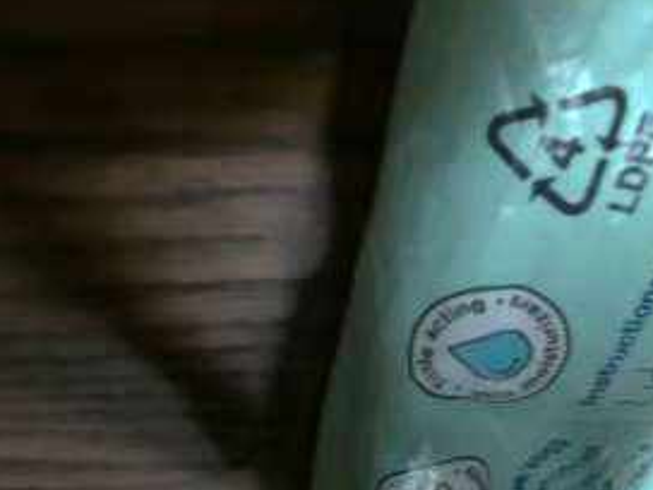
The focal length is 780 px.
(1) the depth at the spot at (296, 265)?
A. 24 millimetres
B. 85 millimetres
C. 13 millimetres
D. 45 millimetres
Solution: B. 85 millimetres
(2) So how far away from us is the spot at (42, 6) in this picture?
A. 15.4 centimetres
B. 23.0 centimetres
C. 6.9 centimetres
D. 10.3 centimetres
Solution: C. 6.9 centimetres
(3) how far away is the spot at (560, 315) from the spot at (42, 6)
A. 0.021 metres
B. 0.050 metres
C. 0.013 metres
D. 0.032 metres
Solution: B. 0.050 metres
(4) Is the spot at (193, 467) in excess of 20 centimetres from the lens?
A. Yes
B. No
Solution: B. No
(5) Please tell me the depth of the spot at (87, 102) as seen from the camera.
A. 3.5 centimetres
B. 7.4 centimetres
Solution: B. 7.4 centimetres
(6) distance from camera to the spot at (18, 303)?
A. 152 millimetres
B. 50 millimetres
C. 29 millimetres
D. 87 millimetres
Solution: D. 87 millimetres
